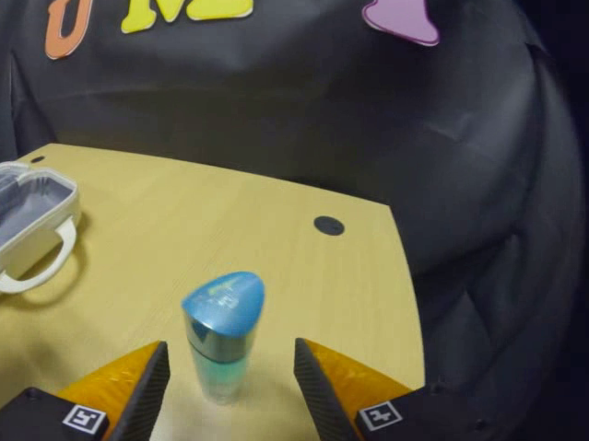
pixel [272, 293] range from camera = 35.3 cm.
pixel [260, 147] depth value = 64.1 cm.
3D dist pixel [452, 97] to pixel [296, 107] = 32.9 cm.
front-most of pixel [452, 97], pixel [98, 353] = Pixel [98, 353].
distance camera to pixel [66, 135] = 66.4 cm.
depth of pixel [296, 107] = 57.7 cm.
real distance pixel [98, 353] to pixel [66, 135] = 77.1 cm.
